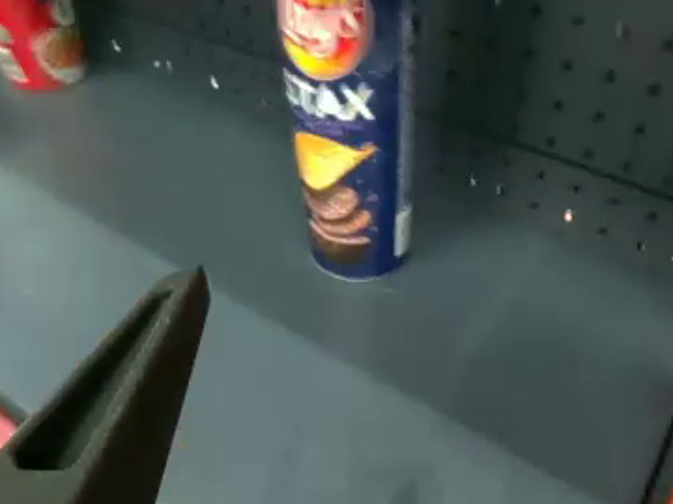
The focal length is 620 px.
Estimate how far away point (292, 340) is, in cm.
37.2
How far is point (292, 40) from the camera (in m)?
0.287
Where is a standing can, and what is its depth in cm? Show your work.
Pixel: (350, 122)
Opposite edges: (294, 125), (412, 125)
Apparent span = 412 - 294 = 118 px
Real span ≈ 6.2 cm
Depth = focal length × real span / apparent span = 620 × 6.2 / 118 = 32.6 cm
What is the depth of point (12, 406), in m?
0.335
